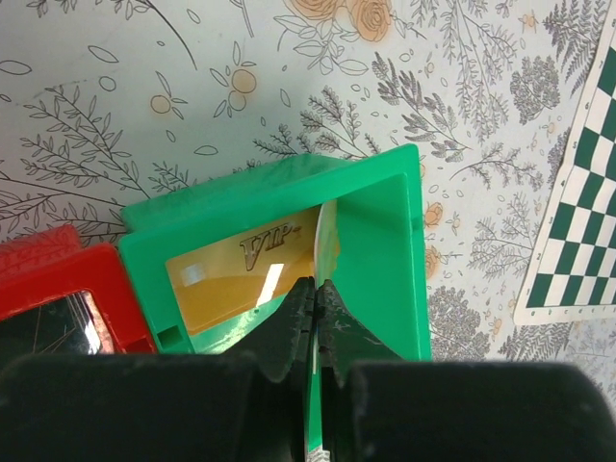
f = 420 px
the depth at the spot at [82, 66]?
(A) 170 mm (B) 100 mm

A

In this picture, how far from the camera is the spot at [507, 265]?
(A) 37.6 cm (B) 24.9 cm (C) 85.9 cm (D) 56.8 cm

A

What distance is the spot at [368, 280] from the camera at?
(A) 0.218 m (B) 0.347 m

A

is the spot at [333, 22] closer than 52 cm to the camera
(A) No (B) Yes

B

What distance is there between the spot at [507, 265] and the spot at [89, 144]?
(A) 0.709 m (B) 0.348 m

B

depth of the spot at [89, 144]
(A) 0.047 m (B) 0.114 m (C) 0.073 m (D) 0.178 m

D

